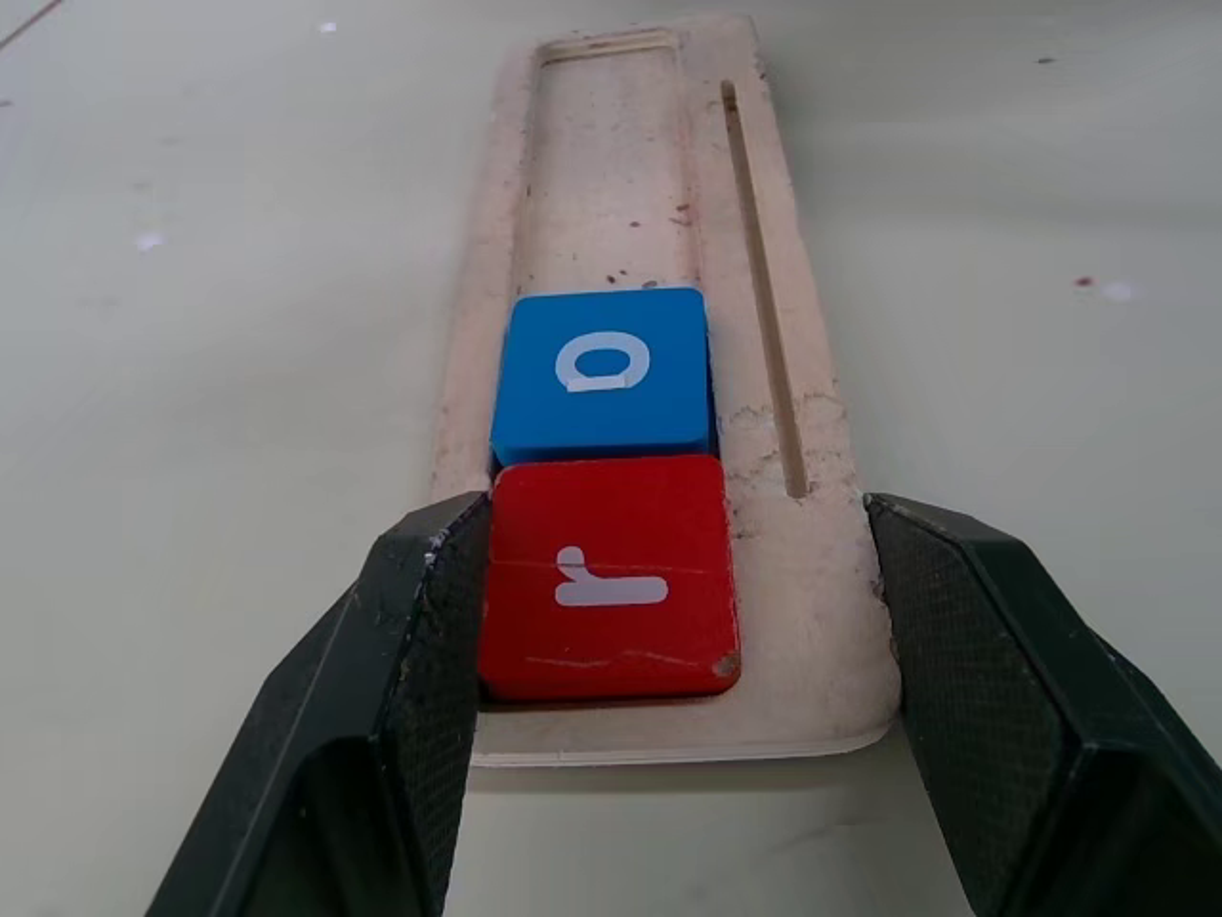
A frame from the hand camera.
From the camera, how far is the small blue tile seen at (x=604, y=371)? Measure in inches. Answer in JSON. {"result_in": 4.6}
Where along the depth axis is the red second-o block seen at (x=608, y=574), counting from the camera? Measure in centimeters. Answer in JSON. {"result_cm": 9.7}
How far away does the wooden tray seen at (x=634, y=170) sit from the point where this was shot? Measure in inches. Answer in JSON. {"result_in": 6.2}
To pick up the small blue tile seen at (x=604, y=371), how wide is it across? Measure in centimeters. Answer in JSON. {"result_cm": 3.2}
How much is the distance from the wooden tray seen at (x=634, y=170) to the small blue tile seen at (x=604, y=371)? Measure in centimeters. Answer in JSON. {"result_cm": 6.3}
